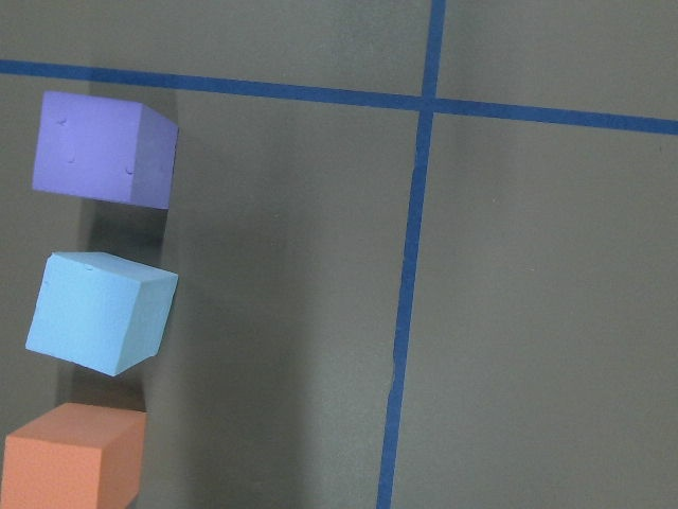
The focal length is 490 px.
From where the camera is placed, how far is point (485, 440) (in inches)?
13.86

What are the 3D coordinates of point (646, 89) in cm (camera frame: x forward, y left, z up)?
(34.2, -21.6, 11.5)

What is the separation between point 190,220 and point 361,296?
13.6cm

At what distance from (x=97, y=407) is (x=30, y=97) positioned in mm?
233

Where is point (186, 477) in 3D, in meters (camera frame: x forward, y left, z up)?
(0.359, 0.112, -0.166)

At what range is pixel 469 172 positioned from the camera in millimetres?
348

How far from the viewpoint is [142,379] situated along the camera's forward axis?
35.9 cm

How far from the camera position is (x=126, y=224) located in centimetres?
35.7

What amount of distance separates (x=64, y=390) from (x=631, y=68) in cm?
47.1

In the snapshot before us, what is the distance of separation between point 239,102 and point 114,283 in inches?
6.04

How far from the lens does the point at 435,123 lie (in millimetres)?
348

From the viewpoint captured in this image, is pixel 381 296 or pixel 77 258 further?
pixel 381 296

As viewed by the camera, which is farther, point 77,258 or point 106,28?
point 106,28

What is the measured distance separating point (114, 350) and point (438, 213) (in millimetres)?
230

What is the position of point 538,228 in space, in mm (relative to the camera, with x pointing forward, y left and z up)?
(347, -142, 17)

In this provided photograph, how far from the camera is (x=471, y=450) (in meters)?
0.352

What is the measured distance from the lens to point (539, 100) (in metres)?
0.345

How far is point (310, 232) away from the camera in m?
0.352

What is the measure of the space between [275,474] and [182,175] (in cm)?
22.8

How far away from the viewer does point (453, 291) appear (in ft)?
1.149
